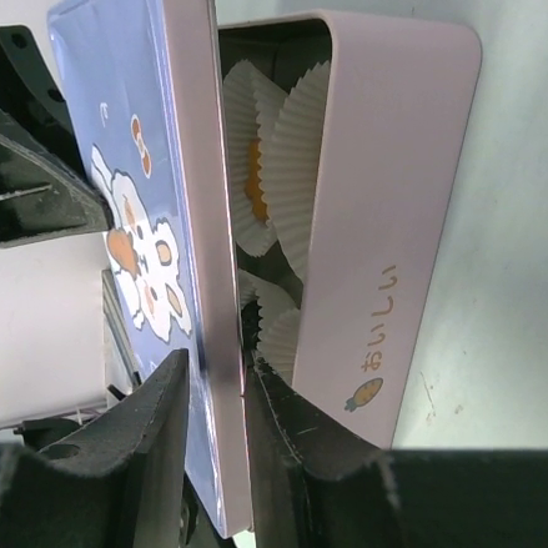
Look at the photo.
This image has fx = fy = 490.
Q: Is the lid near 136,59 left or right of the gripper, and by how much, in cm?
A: 2.1 centimeters to the left.
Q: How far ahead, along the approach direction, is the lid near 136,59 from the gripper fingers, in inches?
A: 2.1 inches.
